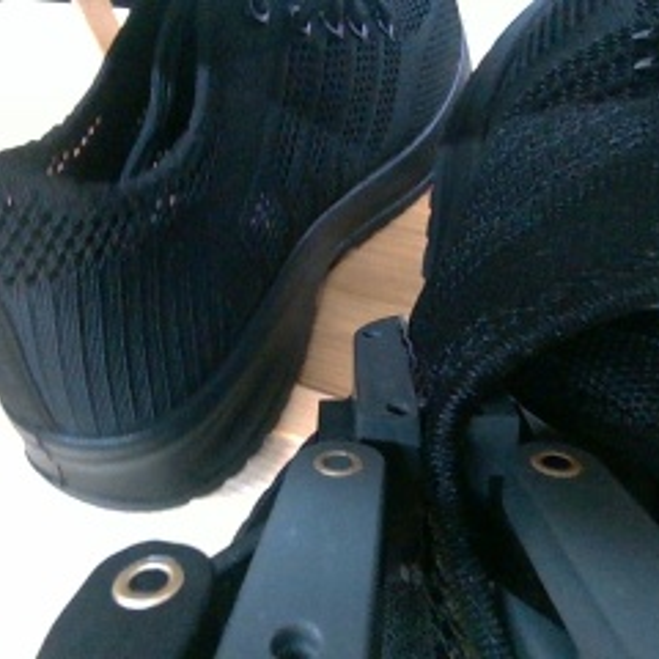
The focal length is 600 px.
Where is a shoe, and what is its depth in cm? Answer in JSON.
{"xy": [135, 240], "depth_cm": 14.6}
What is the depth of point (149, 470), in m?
0.173
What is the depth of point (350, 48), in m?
0.209
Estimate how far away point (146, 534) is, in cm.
20.1
